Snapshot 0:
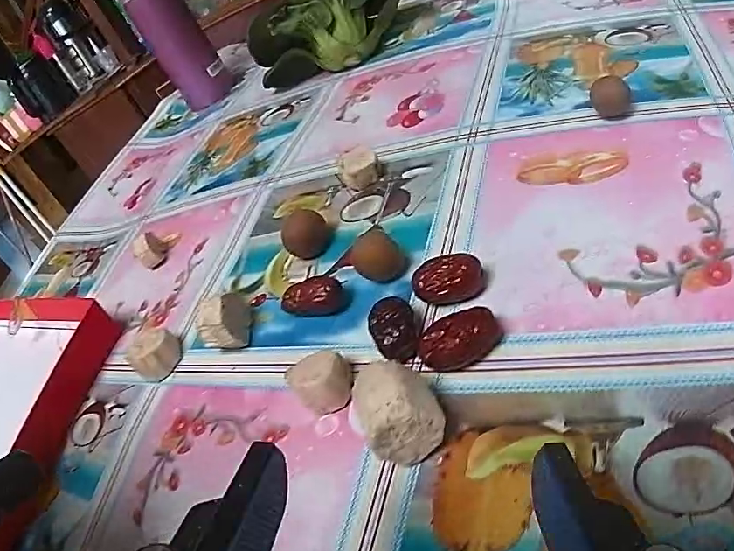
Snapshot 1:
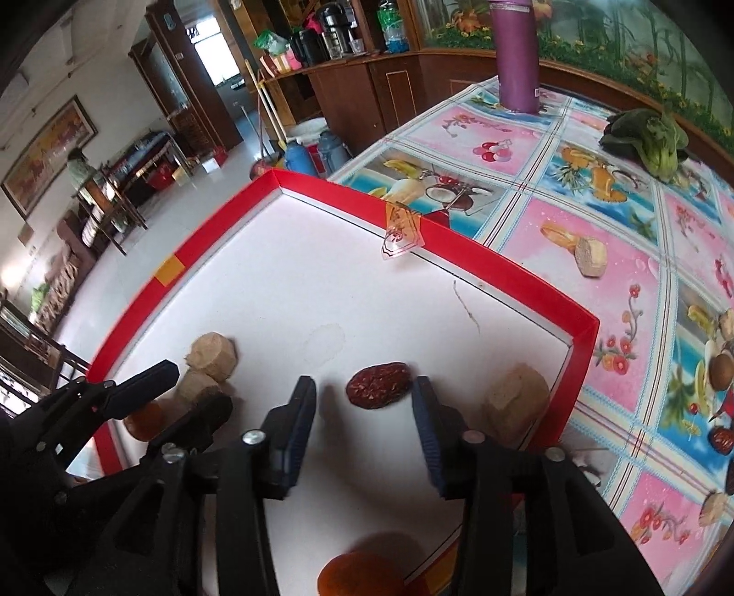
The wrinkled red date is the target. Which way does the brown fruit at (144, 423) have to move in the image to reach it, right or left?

right

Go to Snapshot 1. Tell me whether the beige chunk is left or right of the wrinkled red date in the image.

right

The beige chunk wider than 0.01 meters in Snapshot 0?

yes

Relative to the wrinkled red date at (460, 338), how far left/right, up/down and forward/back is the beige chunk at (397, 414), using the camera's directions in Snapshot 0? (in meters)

left 0.021; down 0.021; back 0.024

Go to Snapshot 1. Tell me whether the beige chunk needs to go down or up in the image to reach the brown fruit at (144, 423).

down

